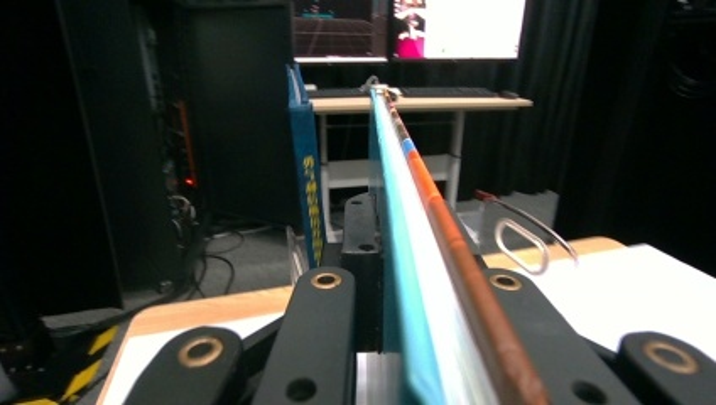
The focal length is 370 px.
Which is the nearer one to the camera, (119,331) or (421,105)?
(119,331)

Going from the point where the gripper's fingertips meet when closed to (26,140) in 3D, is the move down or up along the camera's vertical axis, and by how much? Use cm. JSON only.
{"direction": "up", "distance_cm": 18.1}

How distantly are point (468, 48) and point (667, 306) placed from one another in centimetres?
154.9

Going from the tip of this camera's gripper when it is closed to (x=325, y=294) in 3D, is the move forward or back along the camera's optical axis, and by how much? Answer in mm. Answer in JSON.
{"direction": "back", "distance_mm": 43}

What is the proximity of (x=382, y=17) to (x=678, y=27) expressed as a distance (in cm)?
109.9

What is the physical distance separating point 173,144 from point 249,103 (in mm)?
455

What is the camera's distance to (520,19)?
172.7 centimetres

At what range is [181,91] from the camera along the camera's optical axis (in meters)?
1.729

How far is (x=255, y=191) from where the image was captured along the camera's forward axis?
1810 millimetres

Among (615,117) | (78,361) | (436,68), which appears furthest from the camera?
(436,68)

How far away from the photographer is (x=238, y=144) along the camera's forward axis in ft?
5.796

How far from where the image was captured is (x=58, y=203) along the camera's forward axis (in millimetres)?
1096

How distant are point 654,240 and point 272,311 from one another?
160.5 centimetres

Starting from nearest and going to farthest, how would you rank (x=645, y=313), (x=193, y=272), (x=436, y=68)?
(x=645, y=313), (x=193, y=272), (x=436, y=68)

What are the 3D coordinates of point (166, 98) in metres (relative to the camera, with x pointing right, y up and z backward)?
(-0.908, 0.494, -1.720)

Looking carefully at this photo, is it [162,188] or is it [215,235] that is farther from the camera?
[215,235]

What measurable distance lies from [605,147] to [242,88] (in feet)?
5.010

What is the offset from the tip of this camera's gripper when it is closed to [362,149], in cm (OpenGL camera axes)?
(0.9, 30.7, -192.4)

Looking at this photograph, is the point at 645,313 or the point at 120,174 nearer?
the point at 645,313

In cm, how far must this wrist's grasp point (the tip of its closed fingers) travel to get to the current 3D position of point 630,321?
49.1

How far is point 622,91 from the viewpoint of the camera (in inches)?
52.06

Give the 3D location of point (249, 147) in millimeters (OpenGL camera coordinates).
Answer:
(-522, 265, -1741)

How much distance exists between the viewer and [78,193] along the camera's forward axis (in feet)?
3.616

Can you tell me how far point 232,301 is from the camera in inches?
19.19

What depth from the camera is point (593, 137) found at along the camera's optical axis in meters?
1.401

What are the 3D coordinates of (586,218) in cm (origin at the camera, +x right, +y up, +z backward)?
(95.4, -6.3, -152.5)

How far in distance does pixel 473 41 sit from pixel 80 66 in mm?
1580
